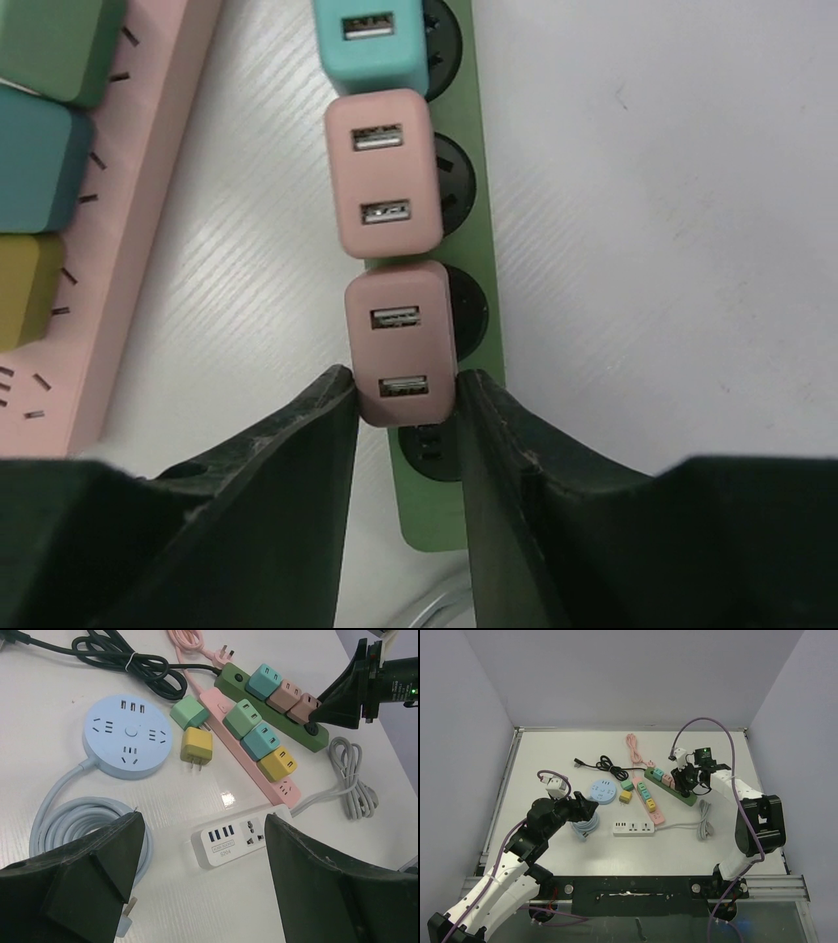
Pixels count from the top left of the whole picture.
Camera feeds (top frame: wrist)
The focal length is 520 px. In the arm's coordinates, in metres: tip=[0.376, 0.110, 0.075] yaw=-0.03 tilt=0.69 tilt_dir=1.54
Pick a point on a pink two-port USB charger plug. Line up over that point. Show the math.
Pink two-port USB charger plug: pixel (401, 347)
Spot straight below the gripper: (407, 374)
Offset right in the picture ≈ -0.001 m
Offset up in the picture ≈ 0.012 m
Picture right, in the arm's axes = (cos(yaw), sin(yaw)) = (cos(-0.03), sin(-0.03)) = (1.000, -0.030)
Picture up, in the arm's axes = (-sin(yaw), cos(yaw)) = (0.030, 1.000)
Move = offset right × picture right + offset up × picture up = -0.001 × (1.000, -0.030) + 0.012 × (0.030, 1.000) = (-0.001, 0.012) m
Goal = tip + move = (0.376, 0.110) + (-0.001, 0.012) = (0.375, 0.122) m
Length of the move = √((-0.001)² + 0.012²) = 0.012 m
Already lined up (within 0.02 m)? 0.012 < 0.02, so yes
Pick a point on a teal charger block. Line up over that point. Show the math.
Teal charger block: pixel (370, 40)
Spot straight below the gripper: (407, 374)
Offset right in the picture ≈ -0.010 m
Offset up in the picture ≈ 0.086 m
Picture right, in the arm's axes = (cos(yaw), sin(yaw)) = (cos(-0.03), sin(-0.03)) = (1.000, -0.030)
Picture up, in the arm's axes = (-sin(yaw), cos(yaw)) = (0.030, 1.000)
Move = offset right × picture right + offset up × picture up = -0.010 × (1.000, -0.030) + 0.086 × (0.030, 1.000) = (-0.007, 0.086) m
Goal = tip + move = (0.376, 0.110) + (-0.007, 0.086) = (0.369, 0.196) m
Length of the move = √((-0.007)² + 0.086²) = 0.086 m
Already lined up (within 0.02 m)? 0.086 ≥ 0.02, so no
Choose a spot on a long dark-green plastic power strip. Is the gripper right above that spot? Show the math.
Long dark-green plastic power strip: pixel (436, 512)
Spot straight below the gripper: (407, 374)
Offset right in the picture ≈ 0.011 m
Offset up in the picture ≈ -0.065 m
Picture right, in the arm's axes = (cos(yaw), sin(yaw)) = (cos(-0.03), sin(-0.03)) = (1.000, -0.030)
Picture up, in the arm's axes = (-sin(yaw), cos(yaw)) = (0.030, 1.000)
Move = offset right × picture right + offset up × picture up = 0.011 × (1.000, -0.030) + (-0.065) × (0.030, 1.000) = (0.009, -0.065) m
Goal = tip + move = (0.376, 0.110) + (0.009, -0.065) = (0.385, 0.045) m
Length of the move = √(0.009² + (-0.065)²) = 0.066 m
Lined up (within 0.02 m)? 0.066 ≥ 0.02, so no
